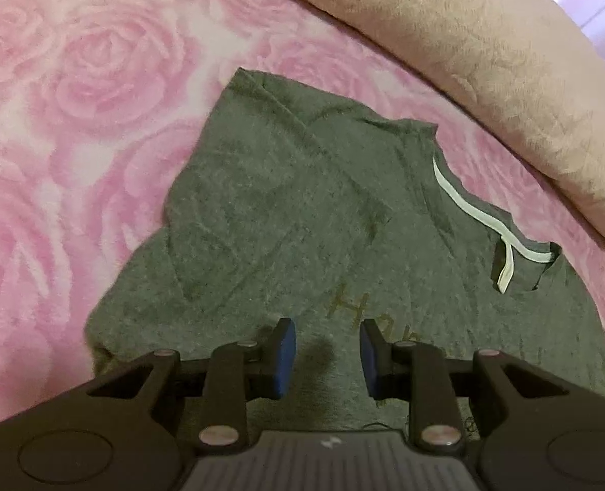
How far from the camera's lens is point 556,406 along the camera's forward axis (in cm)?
5.9

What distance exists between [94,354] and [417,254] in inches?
7.67

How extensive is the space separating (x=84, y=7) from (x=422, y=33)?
281mm

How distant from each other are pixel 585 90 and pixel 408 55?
274 millimetres

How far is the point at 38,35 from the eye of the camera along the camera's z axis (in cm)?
17.6

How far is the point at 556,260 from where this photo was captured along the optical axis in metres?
0.31

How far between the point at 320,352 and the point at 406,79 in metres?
0.26

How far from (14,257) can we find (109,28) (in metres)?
0.17

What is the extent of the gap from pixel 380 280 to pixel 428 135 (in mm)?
128

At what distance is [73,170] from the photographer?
0.542 ft

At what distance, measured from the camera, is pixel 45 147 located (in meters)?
0.16

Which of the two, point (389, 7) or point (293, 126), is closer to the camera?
point (293, 126)

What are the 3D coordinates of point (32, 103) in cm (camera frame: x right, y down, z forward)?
(-15.5, -7.8, 16.3)

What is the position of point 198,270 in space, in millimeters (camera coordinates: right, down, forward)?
(-47, 11, 166)

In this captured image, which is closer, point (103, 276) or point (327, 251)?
point (103, 276)

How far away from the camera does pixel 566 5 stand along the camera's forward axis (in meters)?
0.96

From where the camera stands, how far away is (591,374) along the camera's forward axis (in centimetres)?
27.5

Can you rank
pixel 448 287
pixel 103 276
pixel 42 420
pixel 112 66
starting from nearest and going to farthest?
pixel 42 420 → pixel 103 276 → pixel 112 66 → pixel 448 287

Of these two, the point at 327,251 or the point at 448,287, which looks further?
the point at 448,287

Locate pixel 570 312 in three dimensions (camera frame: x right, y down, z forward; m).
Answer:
(0.255, 0.066, 0.293)

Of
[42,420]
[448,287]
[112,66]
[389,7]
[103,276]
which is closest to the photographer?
[42,420]

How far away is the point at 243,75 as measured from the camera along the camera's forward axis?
22.4 cm

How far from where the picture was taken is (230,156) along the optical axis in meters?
0.20
